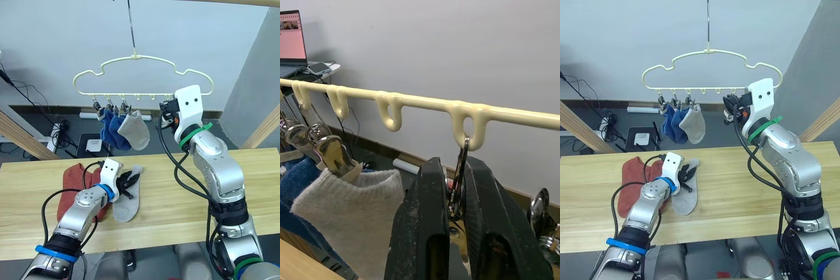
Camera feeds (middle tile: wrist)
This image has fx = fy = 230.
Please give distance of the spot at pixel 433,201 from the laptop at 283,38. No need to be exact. approx 130 centimetres
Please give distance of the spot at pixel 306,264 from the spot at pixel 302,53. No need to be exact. approx 100 centimetres
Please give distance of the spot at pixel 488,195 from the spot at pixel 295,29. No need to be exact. approx 125 centimetres
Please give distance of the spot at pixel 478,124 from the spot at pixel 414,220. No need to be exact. approx 4 centimetres
